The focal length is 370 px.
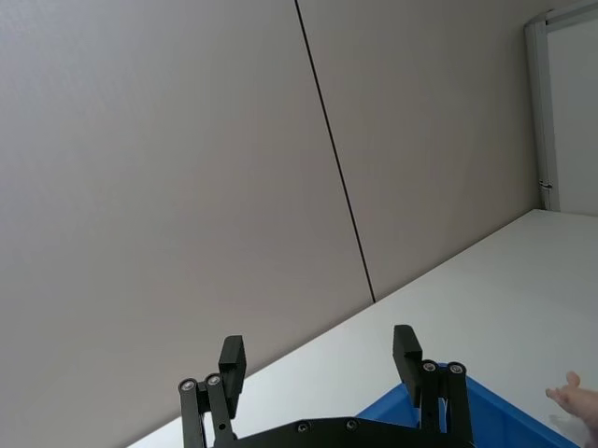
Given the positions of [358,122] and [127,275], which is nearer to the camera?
[127,275]

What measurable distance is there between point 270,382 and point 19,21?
0.50 m

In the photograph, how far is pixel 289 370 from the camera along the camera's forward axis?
1.680 ft

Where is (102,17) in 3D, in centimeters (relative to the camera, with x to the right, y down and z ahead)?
(-21.3, -21.7, 39.1)

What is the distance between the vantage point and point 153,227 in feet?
1.47

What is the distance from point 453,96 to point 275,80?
1.068 ft

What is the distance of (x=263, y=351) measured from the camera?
0.54 m

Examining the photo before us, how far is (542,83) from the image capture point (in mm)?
653

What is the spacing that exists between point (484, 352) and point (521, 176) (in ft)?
1.44

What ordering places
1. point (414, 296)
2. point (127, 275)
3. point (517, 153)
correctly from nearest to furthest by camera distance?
1. point (127, 275)
2. point (414, 296)
3. point (517, 153)

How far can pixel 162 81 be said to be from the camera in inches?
16.78

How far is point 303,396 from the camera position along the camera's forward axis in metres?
0.46

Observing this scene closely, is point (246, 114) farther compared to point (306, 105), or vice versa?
point (306, 105)

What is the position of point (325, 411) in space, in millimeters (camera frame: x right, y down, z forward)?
(29, 227, 432)

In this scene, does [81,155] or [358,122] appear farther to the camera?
[358,122]

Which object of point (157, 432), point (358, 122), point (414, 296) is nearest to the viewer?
point (157, 432)

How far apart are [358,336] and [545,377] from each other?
0.767 ft

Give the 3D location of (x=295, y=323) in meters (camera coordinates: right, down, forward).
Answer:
(-0.008, 0.158, 0.556)

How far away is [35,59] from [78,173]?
119mm

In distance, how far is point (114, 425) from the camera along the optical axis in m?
0.46

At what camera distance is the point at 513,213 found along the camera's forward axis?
2.436 feet

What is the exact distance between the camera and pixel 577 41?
586 mm

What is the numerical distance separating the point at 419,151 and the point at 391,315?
27.0cm
